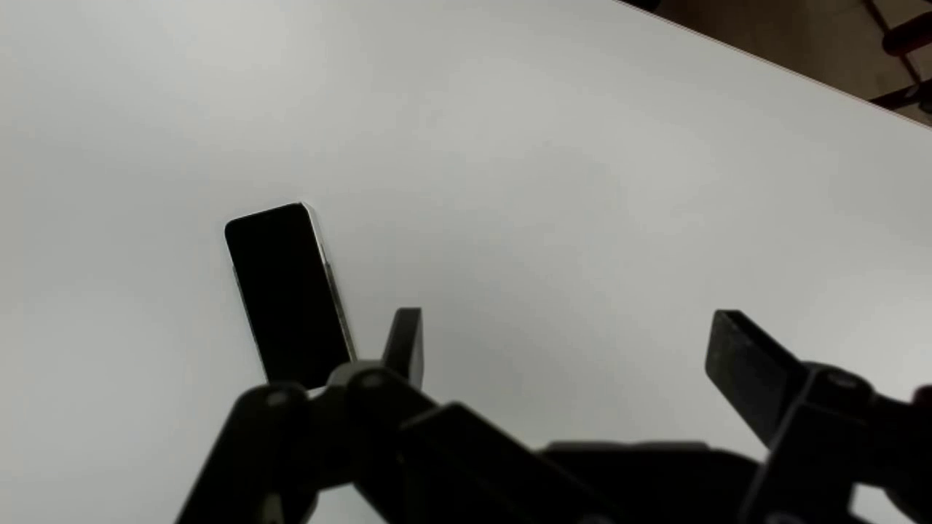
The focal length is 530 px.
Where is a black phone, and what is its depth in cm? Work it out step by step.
Location: (282, 270)
Endpoints: (246, 311), (335, 286)
Span in pixels = √((335 - 246)² + (311 - 286)²) = 92 px
Real span ≈ 7.5 cm
Distance from the camera = focal length · real span / span in pixels = 530 · 7.5 / 92 = 43.2 cm
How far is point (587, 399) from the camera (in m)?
0.427
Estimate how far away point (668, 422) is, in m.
0.425
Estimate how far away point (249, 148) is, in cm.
42.8
